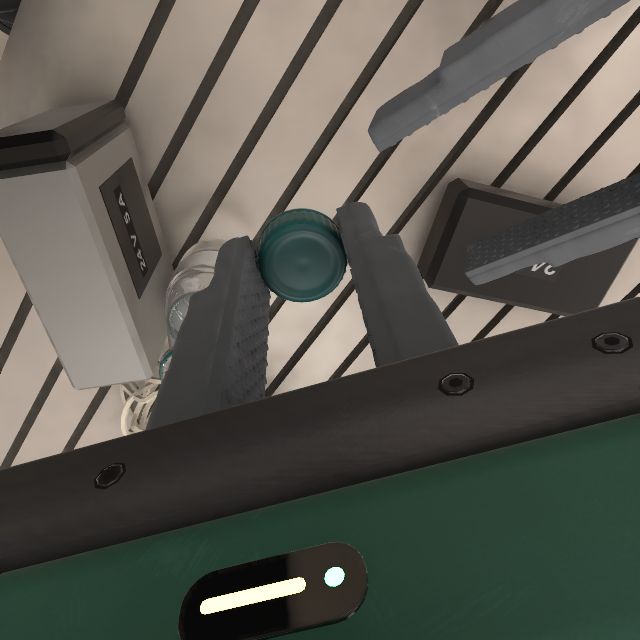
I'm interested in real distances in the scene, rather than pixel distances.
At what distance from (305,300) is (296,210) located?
1.23 inches

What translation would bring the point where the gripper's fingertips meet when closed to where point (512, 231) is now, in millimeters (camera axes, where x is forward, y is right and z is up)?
(65, 100, 18)

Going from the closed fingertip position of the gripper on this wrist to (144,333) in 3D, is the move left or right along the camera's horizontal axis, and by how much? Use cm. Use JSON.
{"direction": "left", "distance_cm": 8.9}

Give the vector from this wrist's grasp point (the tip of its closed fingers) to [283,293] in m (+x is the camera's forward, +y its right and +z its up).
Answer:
(-0.005, -0.006, -0.015)

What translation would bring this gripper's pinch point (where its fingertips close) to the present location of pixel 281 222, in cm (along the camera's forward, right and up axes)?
(-1.3, -0.6, 0.8)

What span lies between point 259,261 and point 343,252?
0.093ft

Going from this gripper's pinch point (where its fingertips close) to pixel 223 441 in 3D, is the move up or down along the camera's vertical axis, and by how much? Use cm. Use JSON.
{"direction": "down", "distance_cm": 4.2}

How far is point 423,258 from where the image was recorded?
351 millimetres

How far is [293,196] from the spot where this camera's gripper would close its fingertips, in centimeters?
16.3

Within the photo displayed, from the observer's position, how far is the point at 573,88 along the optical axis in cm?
32.1

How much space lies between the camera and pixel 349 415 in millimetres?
70

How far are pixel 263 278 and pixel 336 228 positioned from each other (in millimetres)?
31

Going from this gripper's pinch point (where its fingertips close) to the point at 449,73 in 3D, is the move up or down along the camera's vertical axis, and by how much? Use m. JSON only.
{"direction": "up", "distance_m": 0.067}

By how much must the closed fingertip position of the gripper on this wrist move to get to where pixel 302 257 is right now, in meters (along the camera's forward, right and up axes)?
(-0.011, 0.001, -0.004)

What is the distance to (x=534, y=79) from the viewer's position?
0.309m

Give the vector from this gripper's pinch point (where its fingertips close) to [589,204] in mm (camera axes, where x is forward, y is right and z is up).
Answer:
(43, 126, 26)

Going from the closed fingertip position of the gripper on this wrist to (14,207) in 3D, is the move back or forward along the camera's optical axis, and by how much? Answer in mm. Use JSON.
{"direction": "forward", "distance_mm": 44}

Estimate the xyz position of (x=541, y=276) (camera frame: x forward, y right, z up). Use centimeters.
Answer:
(34.1, 14.7, 2.9)

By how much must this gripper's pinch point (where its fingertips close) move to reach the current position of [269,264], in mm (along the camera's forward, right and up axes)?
(-11, -10, -6)

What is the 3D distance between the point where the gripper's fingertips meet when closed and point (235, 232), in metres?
0.172
